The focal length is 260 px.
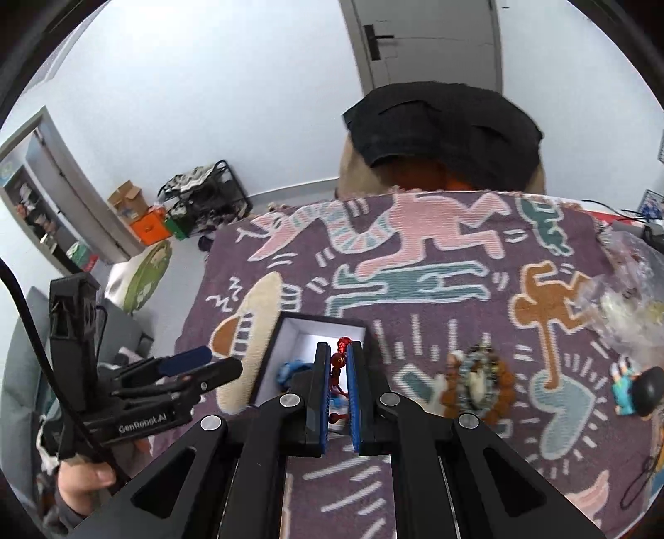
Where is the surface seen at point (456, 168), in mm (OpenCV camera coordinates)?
(275, -268, 497)

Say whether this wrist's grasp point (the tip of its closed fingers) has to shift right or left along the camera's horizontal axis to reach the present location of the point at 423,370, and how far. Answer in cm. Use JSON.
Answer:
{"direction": "right", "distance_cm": 9.8}

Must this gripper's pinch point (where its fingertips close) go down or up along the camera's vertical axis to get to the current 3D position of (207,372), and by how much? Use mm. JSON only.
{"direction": "down", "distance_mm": 23}

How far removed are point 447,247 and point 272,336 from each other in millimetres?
278

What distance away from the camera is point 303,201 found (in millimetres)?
1787

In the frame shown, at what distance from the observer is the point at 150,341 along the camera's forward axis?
134.2 cm

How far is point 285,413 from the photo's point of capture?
2.76 inches

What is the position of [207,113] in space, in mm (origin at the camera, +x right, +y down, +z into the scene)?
(-858, -1146, 1255)

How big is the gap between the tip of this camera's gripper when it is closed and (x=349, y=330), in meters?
0.151

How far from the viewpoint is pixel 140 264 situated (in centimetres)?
197.2

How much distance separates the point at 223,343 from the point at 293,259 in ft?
0.579

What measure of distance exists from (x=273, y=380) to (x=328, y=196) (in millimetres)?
1655

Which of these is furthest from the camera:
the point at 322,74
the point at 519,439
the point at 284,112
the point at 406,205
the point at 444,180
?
the point at 284,112

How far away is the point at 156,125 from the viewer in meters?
1.252

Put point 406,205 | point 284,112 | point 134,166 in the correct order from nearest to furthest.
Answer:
point 406,205 → point 284,112 → point 134,166

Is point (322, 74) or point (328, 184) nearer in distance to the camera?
point (322, 74)

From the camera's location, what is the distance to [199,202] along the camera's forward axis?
1.643 m

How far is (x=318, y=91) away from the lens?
1190mm

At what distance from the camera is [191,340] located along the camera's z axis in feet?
1.178

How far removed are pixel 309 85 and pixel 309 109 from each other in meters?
0.163

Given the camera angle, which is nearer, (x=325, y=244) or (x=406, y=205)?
(x=406, y=205)

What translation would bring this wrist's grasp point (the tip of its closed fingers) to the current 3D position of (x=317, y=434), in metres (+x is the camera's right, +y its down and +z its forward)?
(-0.007, 0.008, -0.063)

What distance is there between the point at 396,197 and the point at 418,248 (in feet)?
0.309

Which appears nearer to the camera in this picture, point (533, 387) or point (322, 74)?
point (533, 387)

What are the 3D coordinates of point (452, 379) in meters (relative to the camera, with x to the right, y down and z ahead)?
(0.119, 0.097, 0.230)

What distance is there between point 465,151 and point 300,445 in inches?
23.84

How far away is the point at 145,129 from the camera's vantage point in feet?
4.113
